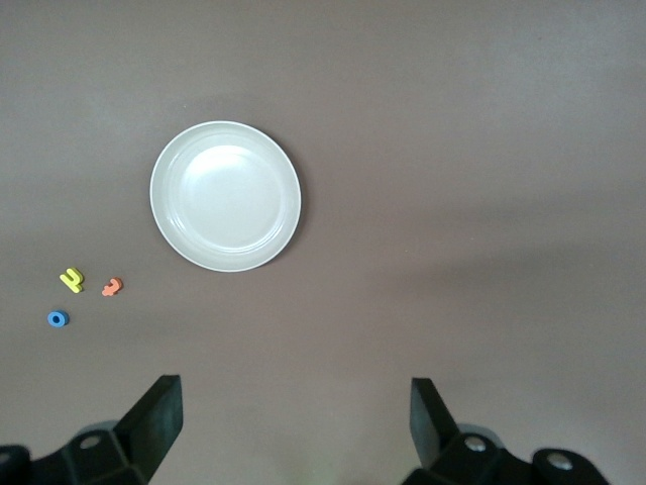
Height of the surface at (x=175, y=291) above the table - 0 millimeters
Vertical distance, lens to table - 534 millimeters
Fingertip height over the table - 390 millimeters
